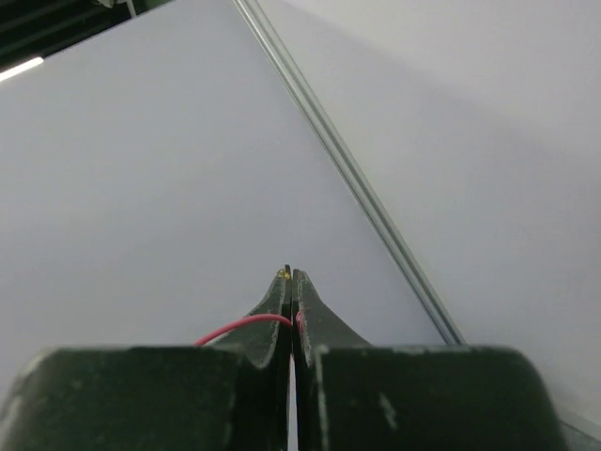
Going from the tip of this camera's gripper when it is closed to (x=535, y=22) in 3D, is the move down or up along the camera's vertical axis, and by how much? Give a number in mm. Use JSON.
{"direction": "up", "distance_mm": 189}

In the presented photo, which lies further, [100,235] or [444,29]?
[100,235]

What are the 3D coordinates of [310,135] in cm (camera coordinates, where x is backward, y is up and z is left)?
(-71.5, 17.6, -2.2)

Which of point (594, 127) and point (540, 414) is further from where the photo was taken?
point (594, 127)

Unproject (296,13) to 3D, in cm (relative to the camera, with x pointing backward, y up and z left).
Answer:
(-59.4, 34.7, 0.4)

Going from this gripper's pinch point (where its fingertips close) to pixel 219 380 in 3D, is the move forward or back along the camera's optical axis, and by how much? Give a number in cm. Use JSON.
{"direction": "back", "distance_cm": 11.7}

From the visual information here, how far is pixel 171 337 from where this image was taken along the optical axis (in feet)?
2.125

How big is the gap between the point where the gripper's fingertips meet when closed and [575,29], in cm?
30.4

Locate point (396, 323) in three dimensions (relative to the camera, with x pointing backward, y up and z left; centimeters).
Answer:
(-73.9, -19.6, -19.7)

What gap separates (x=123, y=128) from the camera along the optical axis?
64.8 cm

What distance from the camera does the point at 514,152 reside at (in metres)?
0.387

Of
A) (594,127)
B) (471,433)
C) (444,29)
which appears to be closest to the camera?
(471,433)

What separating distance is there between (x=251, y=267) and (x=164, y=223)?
0.174 m

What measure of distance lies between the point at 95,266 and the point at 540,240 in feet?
2.186

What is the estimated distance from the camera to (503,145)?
0.393 metres

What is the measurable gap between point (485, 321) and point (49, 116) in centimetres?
83.1

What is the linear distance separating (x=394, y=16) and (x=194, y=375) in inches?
19.07

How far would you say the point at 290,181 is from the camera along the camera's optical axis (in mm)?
704

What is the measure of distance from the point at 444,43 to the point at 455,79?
1.55 inches

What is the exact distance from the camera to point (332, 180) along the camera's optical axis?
722mm

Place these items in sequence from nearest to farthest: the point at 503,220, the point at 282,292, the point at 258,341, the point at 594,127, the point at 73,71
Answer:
the point at 258,341 → the point at 282,292 → the point at 594,127 → the point at 503,220 → the point at 73,71

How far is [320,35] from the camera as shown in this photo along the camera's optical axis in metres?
0.569

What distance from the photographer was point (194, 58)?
67.8 cm

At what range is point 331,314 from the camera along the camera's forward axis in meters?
0.097

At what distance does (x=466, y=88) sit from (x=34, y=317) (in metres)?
0.724

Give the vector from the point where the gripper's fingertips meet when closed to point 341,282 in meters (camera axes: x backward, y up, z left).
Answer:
(-0.569, -0.088, -0.085)
